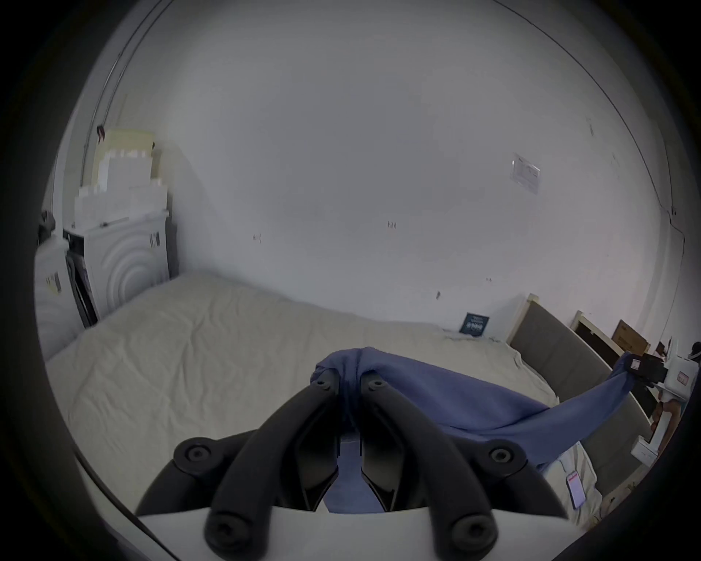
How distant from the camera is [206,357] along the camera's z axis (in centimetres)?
52.5

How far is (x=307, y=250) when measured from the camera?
980 mm

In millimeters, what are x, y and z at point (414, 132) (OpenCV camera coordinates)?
(284, -674, 750)

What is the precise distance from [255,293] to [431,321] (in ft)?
3.090

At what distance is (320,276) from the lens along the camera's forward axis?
102.2 centimetres

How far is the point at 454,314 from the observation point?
105.4 cm

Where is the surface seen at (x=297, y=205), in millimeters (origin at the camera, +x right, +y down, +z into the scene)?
(-250, -356, 906)

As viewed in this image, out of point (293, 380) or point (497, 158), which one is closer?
point (293, 380)

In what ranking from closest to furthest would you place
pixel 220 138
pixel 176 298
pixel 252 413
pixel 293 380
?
pixel 252 413 → pixel 293 380 → pixel 176 298 → pixel 220 138

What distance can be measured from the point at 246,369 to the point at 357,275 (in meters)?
0.653

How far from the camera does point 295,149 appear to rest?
0.810 metres

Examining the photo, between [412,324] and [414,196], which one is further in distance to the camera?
[412,324]

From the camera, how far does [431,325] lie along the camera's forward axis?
3.513 ft

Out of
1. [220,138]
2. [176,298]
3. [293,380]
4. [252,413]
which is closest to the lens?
[252,413]

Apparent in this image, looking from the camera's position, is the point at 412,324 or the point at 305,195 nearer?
the point at 305,195

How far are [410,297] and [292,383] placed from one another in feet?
2.349

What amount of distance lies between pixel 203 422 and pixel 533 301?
5.028 feet

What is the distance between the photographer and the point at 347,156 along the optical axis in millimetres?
816

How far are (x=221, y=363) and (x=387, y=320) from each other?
815 mm

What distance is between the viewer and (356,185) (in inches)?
33.92

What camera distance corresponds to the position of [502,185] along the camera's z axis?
0.789m

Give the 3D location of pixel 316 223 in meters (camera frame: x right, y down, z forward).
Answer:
(-0.163, -0.268, 0.933)

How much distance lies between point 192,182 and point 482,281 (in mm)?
1718
